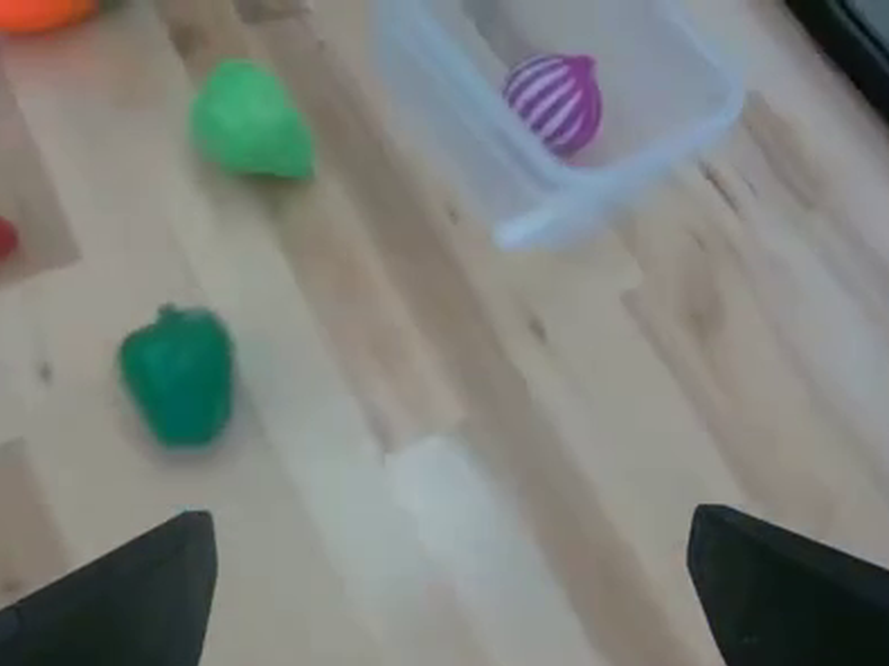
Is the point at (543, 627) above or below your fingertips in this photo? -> In the photo, the point at (543, 627) is below the fingertips.
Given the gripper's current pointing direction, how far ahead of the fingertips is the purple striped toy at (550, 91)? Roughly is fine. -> 12 inches from the fingertips.
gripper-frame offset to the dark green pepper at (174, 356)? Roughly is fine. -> It's 4 inches to the left, 1 inch down and 7 inches forward in the gripper's frame.
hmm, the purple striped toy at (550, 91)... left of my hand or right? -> Right, as far as I can tell.
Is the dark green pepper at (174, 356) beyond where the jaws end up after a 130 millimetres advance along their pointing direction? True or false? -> true
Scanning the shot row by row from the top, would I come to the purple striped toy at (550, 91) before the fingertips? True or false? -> True.
